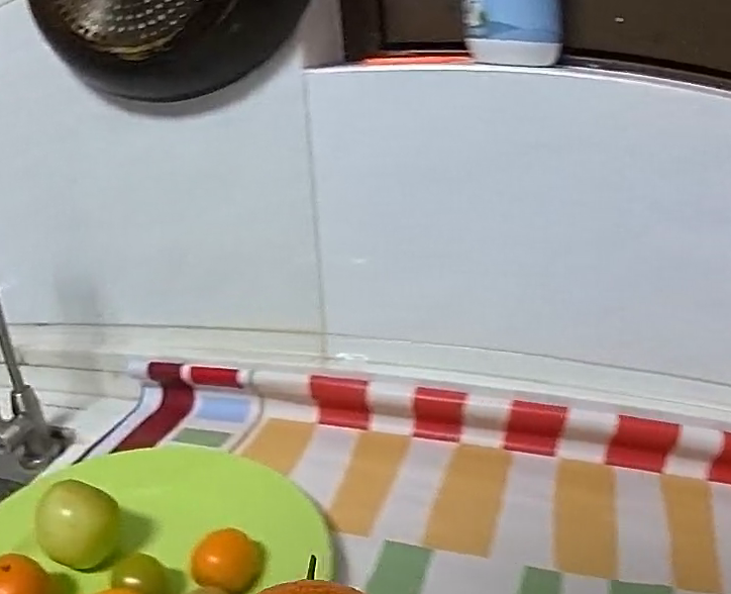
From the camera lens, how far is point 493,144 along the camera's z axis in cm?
37.1

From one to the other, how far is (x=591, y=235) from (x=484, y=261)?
0.071 meters

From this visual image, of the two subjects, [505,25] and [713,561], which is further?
[505,25]

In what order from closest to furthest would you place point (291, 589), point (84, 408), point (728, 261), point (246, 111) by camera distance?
point (291, 589) → point (728, 261) → point (246, 111) → point (84, 408)

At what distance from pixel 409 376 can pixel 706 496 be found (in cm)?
21.8

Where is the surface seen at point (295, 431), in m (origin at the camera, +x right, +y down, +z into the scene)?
(-0.050, 0.096, 0.436)

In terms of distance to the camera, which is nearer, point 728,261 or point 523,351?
point 728,261

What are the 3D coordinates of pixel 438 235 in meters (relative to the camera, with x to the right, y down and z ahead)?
(0.047, -0.040, 0.401)

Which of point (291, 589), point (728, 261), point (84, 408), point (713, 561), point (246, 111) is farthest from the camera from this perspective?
point (84, 408)

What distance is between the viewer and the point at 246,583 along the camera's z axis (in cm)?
27.3

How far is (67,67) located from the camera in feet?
1.371

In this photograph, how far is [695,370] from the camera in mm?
375

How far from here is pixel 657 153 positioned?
1.123 ft

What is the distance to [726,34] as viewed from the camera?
0.359 m

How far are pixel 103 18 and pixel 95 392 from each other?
31.7 cm

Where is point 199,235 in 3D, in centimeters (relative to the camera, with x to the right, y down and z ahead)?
(-12.0, -4.8, 44.8)

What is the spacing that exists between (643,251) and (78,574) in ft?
1.258

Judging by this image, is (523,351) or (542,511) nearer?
(542,511)

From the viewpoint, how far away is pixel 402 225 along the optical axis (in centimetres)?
40.5

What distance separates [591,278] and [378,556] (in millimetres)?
216

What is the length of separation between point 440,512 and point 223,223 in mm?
248

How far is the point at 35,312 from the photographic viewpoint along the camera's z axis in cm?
52.0

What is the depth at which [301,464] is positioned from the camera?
397 millimetres
